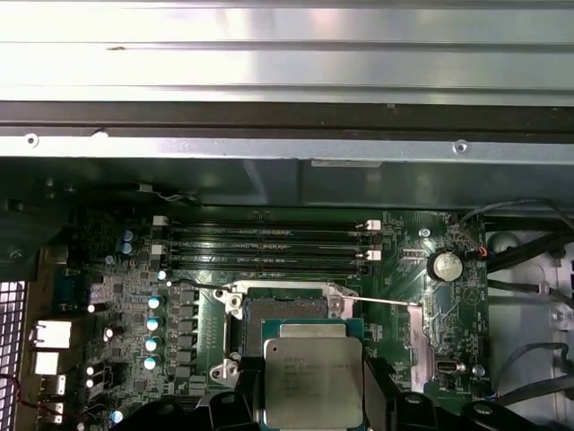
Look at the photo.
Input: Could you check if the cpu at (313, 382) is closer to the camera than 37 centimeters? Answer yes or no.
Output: Yes.
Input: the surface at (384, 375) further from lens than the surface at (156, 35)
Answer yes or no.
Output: No.
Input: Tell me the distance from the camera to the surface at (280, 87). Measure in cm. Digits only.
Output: 29.7
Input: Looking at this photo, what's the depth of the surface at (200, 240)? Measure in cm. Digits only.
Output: 25.8
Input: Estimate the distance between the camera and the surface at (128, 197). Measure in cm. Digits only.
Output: 24.2
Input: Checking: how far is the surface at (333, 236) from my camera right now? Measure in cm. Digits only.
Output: 25.5
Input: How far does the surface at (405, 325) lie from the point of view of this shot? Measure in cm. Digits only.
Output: 24.8
